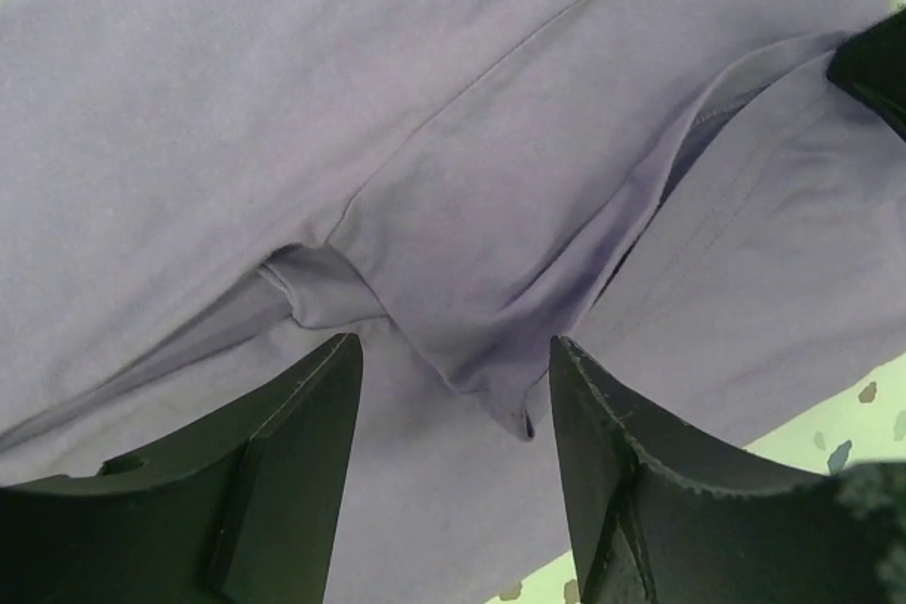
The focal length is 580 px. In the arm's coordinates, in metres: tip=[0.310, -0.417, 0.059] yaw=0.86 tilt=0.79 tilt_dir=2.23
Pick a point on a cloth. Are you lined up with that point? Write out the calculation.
Cloth: at (418, 134)
Spot straight below the gripper: (437, 323)
Gap right in the image ≈ -0.006 m
Gap up in the image ≈ 0.059 m
Image right, in the arm's axes = (cos(yaw), sin(yaw)) = (cos(0.86), sin(0.86)) = (0.652, 0.758)
Image up, in the arm's axes = (-sin(yaw), cos(yaw)) = (-0.758, 0.652)
Move = gap right × image right + gap up × image up = -0.006 × (0.652, 0.758) + 0.059 × (-0.758, 0.652) = (-0.049, 0.034) m
New position = tip + move = (0.310, -0.417) + (-0.049, 0.034) = (0.261, -0.383) m
Length of the move = √((-0.049)² + 0.034²) = 0.060 m
Lined up (within 0.02 m)? 0.060 ≥ 0.02, so no
